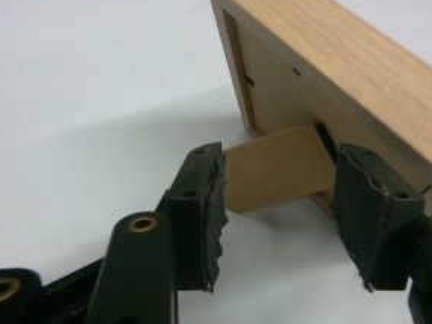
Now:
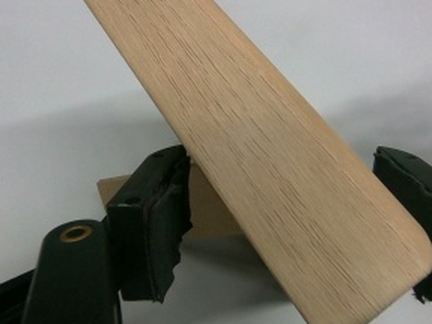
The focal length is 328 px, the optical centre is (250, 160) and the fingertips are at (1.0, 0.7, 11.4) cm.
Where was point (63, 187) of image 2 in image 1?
[142, 178]
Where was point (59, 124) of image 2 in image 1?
[134, 125]
